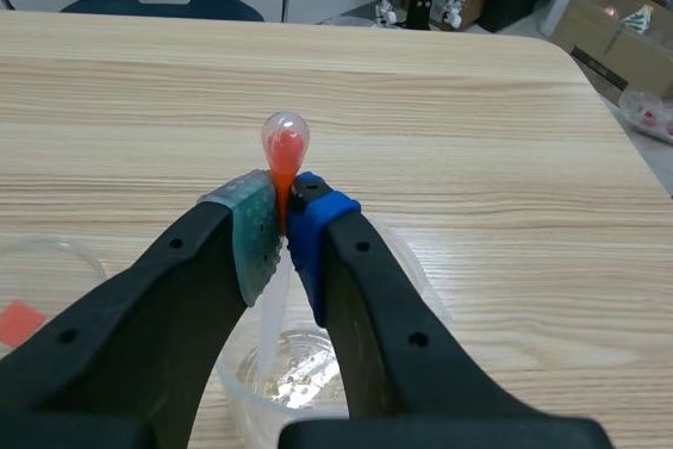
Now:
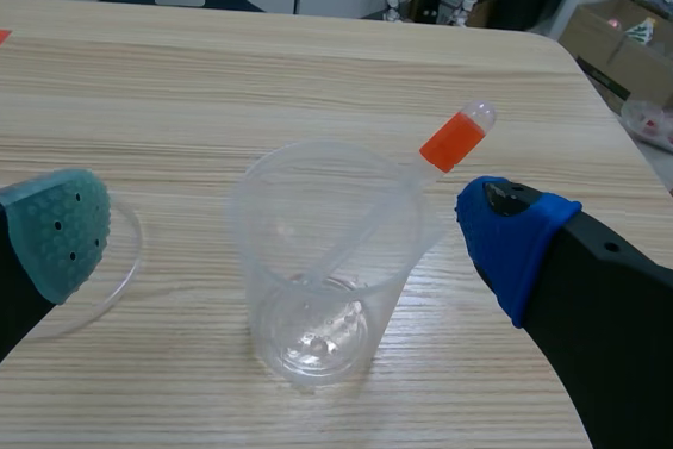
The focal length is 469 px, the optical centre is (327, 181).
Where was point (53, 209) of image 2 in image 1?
on the gripper
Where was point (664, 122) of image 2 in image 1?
[662, 113]
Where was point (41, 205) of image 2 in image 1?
on the gripper
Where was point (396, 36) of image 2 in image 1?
[388, 45]
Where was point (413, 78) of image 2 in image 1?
[408, 92]
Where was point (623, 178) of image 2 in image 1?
[635, 202]
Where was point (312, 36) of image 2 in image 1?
[299, 47]
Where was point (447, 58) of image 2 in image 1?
[444, 69]
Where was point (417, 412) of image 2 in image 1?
out of view
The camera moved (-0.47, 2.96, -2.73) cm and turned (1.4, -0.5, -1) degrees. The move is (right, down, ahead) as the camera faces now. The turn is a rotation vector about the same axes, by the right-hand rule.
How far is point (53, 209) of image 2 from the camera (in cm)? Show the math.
Same point in image 1: it moves with the camera, so can't triangulate
Depth ~ 9.1 cm
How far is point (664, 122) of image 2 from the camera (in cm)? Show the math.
Same point in image 1: (662, 113)
Lens distortion: small
Corrected for the turn = (662, 113) rotated by (-1.4, 0.5, 1) degrees = (668, 130)
Shift in y = 130 - 122 = 8 px, too small to triangulate
Depth ~ 155.4 cm
